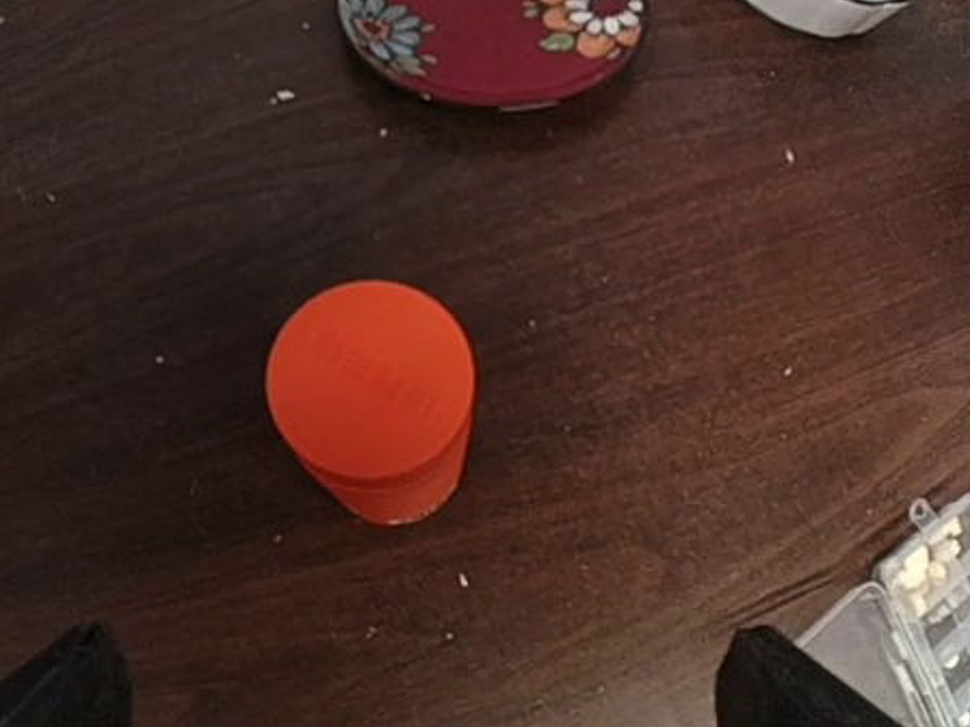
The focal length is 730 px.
Input: Suppose you drive the end effector forward by 0.04 m. Would you still come up short of the pill box at pixel (945, 641)? Return a boolean.
Output: true
Input: How far do I shift left or right to line up with the pill box at pixel (945, 641)?
Output: Maybe 0.219 m right.
Input: vertical offset, wrist-cam image, gripper line to the pill box at pixel (945, 641)
Output: Nudge it 0.138 m down.
